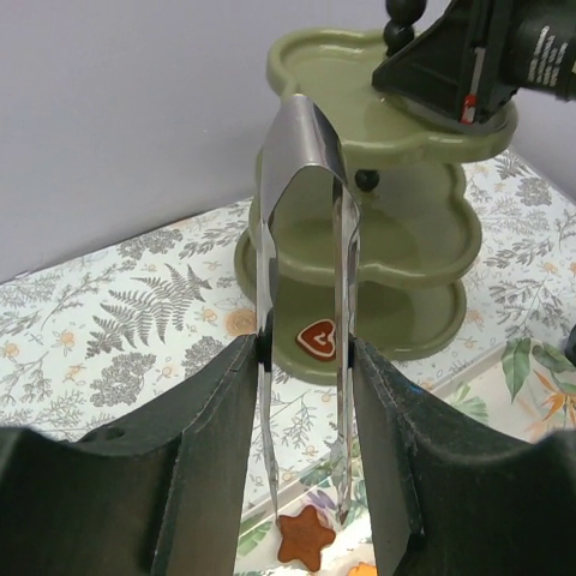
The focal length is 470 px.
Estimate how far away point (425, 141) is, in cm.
31.9
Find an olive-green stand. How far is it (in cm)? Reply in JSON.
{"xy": [421, 233], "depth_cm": 43.9}
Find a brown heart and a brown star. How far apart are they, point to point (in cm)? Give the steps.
Brown heart: at (315, 339), depth ≈ 51.6 cm
Brown star: at (304, 534), depth ≈ 39.4 cm
Offset in the image plane ≈ 15.3 cm
Depth offset = 51.6 - 39.4 = 12.2 cm
Total distance = √(offset in the image plane² + depth offset²) = √(15.3² + 12.2²) = 19.6 cm
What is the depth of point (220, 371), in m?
0.111
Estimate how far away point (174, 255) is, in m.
0.589
